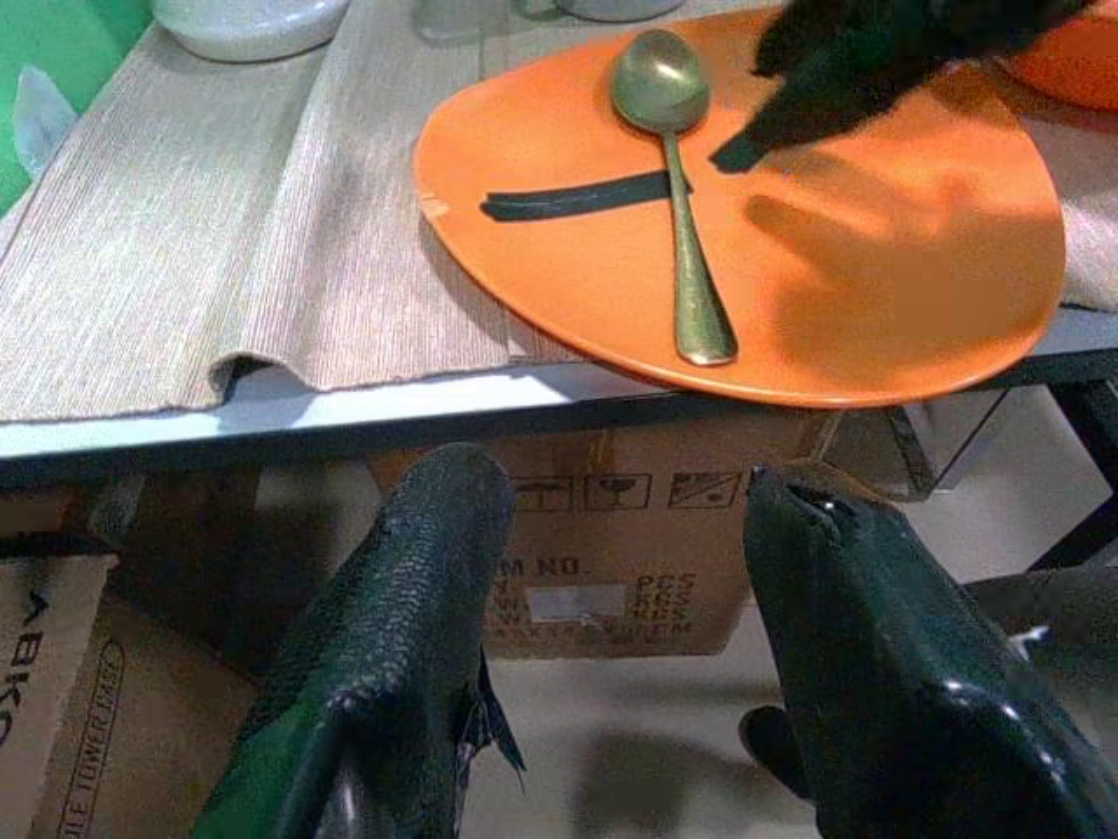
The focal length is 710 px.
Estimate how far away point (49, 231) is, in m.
0.275
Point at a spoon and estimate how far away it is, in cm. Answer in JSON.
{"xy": [683, 226], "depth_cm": 25.0}
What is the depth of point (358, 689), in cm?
5.7
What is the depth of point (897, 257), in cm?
24.1
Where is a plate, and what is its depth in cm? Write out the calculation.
Position in the image: (872, 245)
Opposite edges: (438, 105), (1055, 303)
Size in the image = √((1055 - 438)² + (303 - 105)²) = 648 px
True size ≈ 22.9 cm
Distance from the camera = focal length · true size / size in the image = 710 · 22.9 / 648 = 25.1 cm
